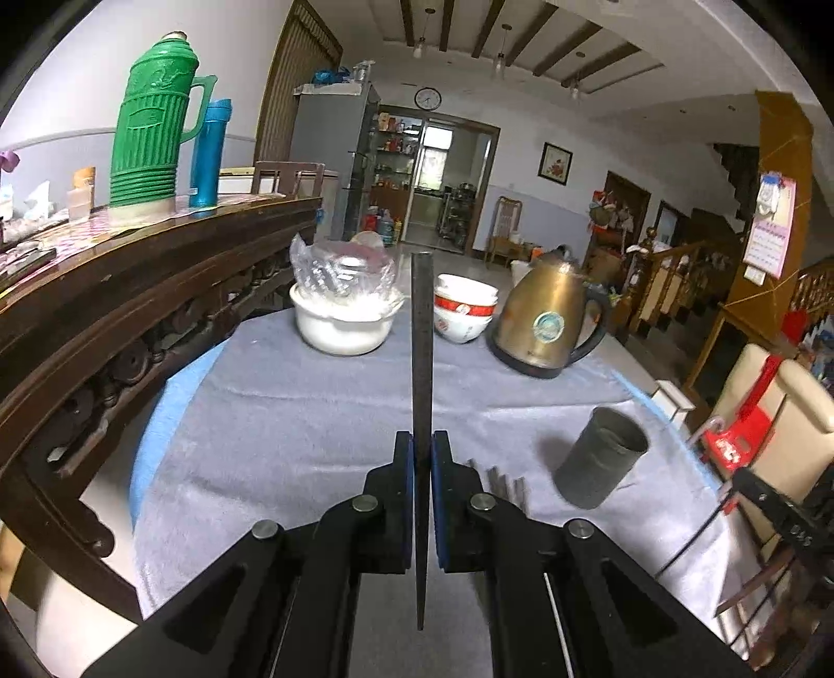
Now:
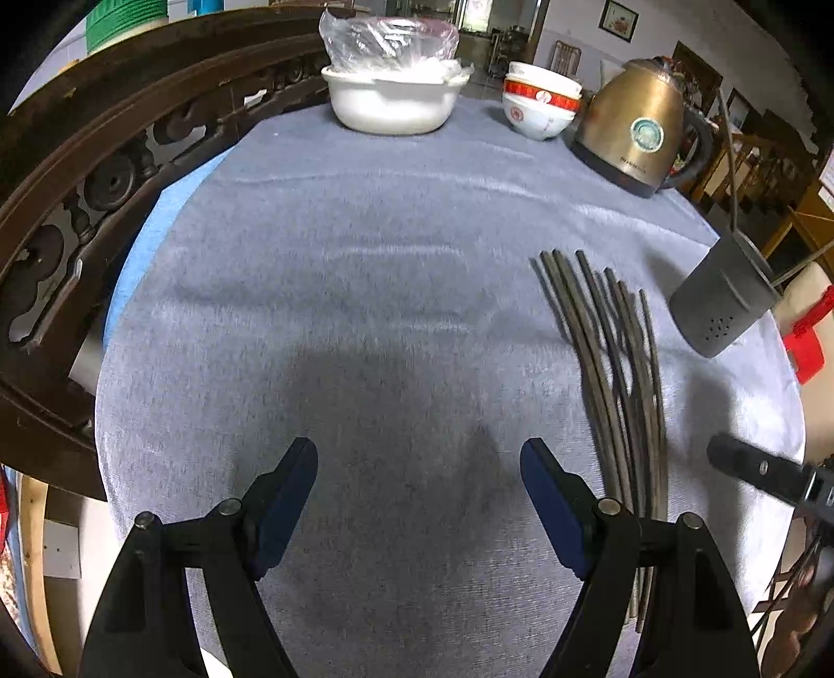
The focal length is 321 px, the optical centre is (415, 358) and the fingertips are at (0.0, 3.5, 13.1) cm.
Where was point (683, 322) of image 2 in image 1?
[566, 488]
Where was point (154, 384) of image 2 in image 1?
[186, 540]
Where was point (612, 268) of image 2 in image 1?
[500, 464]
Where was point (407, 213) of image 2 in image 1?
[352, 439]
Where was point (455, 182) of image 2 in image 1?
[388, 407]
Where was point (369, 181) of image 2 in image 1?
[326, 406]
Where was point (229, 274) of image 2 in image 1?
[233, 474]
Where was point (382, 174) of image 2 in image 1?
[335, 401]
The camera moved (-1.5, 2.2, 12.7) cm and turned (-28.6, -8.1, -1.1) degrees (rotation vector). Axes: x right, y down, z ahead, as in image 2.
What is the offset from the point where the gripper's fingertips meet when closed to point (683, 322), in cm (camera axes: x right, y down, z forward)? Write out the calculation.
Same point in image 1: (566, 488)
Lens distortion: too large to triangulate
Depth ≈ 20.6 cm
Right of the camera ≈ 23.4 cm
Down from the camera ≈ -3.1 cm
Offset = (right, down, depth) - fingertips = (23.4, -3.1, 20.6) - (0.0, 3.5, 13.1) = (23.4, -6.6, 7.5) cm
Between the fingers? no
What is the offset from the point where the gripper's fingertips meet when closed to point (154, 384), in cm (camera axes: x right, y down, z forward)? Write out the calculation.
Same point in image 1: (186, 540)
Lens distortion: too large to triangulate
Depth ≈ 14.2 cm
Right of the camera ≈ -15.4 cm
Down from the camera ≈ 1.6 cm
Offset = (right, down, depth) - fingertips = (-15.4, 1.6, 14.2) - (0.0, 3.5, 13.1) = (-15.4, -1.9, 1.1) cm
Between the fingers? no
